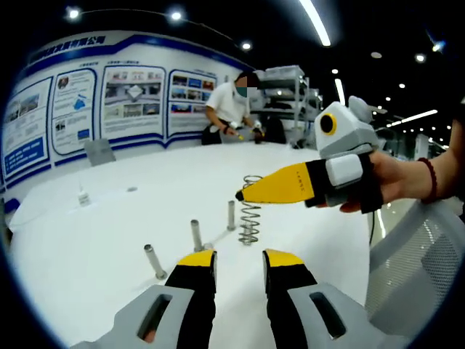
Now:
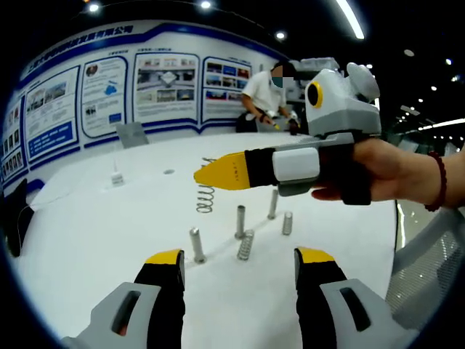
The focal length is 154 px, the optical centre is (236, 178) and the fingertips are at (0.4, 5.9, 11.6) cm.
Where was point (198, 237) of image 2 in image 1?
[153, 253]
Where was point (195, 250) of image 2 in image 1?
[154, 266]
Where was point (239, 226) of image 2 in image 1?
[196, 240]
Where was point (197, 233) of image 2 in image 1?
[151, 249]
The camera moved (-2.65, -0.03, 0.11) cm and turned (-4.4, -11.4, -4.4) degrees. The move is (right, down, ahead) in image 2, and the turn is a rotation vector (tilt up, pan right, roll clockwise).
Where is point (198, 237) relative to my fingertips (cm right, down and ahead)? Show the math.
Match in image 1: (153, 253)
Lens distortion: too large to triangulate
Estimated depth ≈ 16.7 cm
Right of the camera ≈ -4.4 cm
Down from the camera ≈ 6.9 cm
Offset = (right, down, depth) - fingertips = (-4.4, 6.9, 16.7) - (0.4, 5.9, 11.6) = (-4.8, 1.0, 5.1) cm
Between the fingers? no
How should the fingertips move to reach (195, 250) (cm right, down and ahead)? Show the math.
Match in image 1: (154, 266)
Lens distortion: too large to triangulate
Estimated depth ≈ 17.3 cm
Right of the camera ≈ -5.1 cm
Down from the camera ≈ 9.0 cm
Offset = (right, down, depth) - fingertips = (-5.1, 9.0, 17.3) - (0.4, 5.9, 11.6) = (-5.5, 3.1, 5.7) cm
Between the fingers? no
